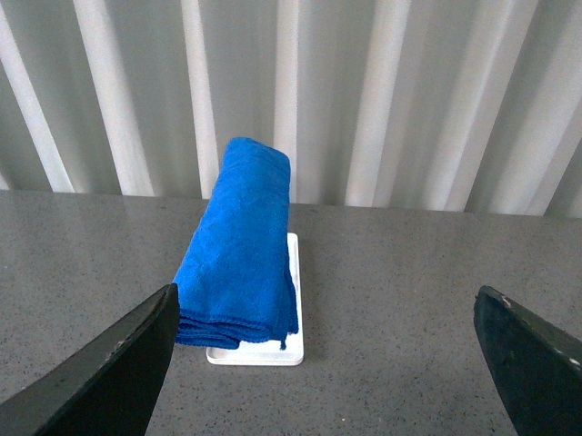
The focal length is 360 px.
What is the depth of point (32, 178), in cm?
73.4
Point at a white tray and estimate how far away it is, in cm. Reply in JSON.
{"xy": [259, 350], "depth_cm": 41.0}
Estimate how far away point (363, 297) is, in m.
0.498
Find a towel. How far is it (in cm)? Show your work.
Location: (240, 250)
Edge pixels: (188, 246), (287, 241)
Size in the image = √((287 − 188)² + (246 − 241)²) = 99 px
Actual size ≈ 9.5 cm
Distance from the camera = focal length × actual size / size in the image = 360 × 9.5 / 99 = 34.5 cm
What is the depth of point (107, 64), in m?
0.572
